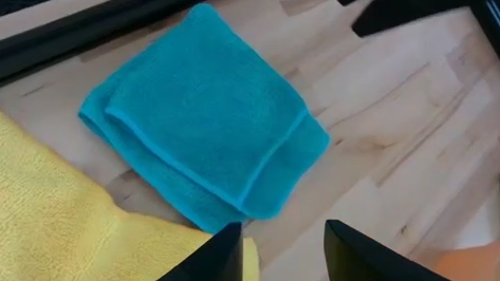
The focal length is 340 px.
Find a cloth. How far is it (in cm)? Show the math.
Pixel: (197, 111)
Edge pixels: (138, 55), (285, 200)
Apparent span = √((285 - 138)² + (200 - 55)²) = 206 px
Physical span ≈ 16.6 cm
Distance from the camera = focal length · physical span / apparent span = 340 · 16.6 / 206 = 27.4 cm
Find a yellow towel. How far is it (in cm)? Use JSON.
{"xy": [25, 238], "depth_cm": 22.9}
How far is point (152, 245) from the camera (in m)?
0.26
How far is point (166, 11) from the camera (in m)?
0.29
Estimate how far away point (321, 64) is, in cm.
35.8
